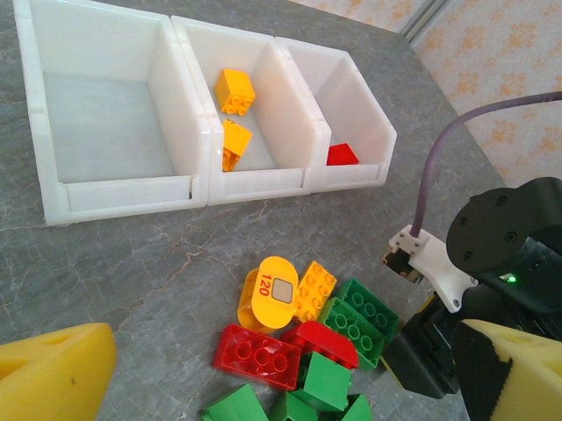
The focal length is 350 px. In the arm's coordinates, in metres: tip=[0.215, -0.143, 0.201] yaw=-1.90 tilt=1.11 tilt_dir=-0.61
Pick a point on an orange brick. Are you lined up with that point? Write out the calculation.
Orange brick: pixel (314, 289)
Spot straight below the gripper: (148, 397)
Offset right in the picture ≈ 0.135 m
Offset up in the picture ≈ 0.099 m
Picture right, in the arm's axes = (cos(yaw), sin(yaw)) = (cos(-1.90), sin(-1.90)) = (-0.323, -0.946)
Picture up, in the arm's axes = (-sin(yaw), cos(yaw)) = (0.946, -0.323)
Move = offset right × picture right + offset up × picture up = 0.135 × (-0.323, -0.946) + 0.099 × (0.946, -0.323) = (0.050, -0.160) m
New position = tip + move = (0.215, -0.143) + (0.050, -0.160) = (0.265, -0.303) m
Distance to move = √(0.050² + (-0.160)²) = 0.168 m
Lined up (within 0.02 m)? 0.168 ≥ 0.02, so no
